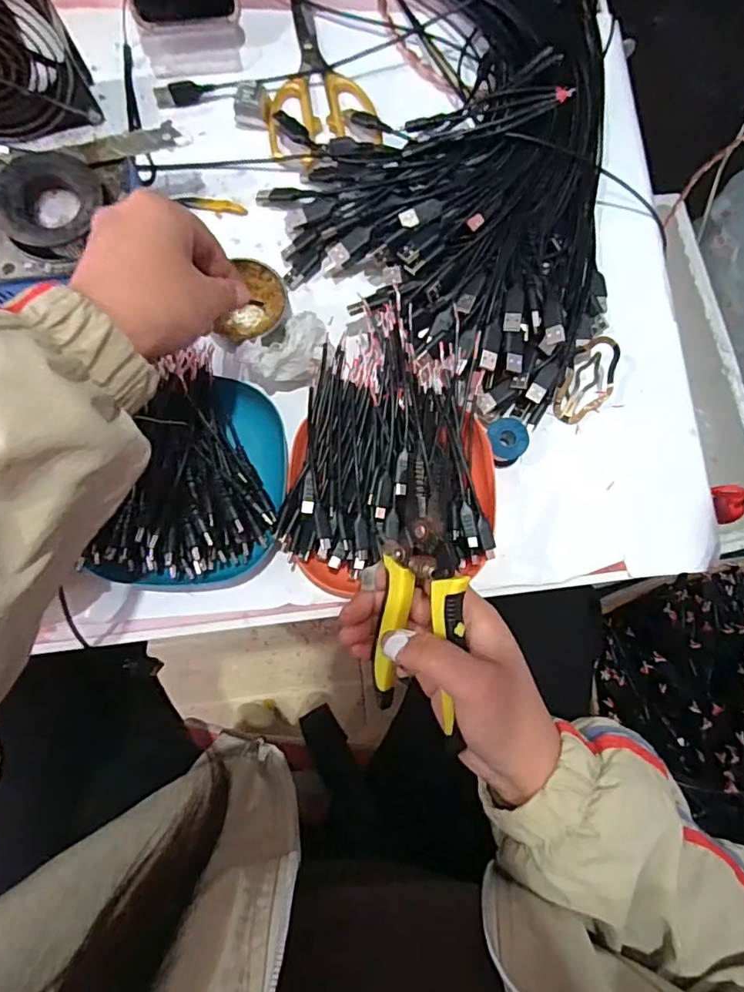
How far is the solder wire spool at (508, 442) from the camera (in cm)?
40.7
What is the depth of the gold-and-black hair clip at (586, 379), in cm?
41.3
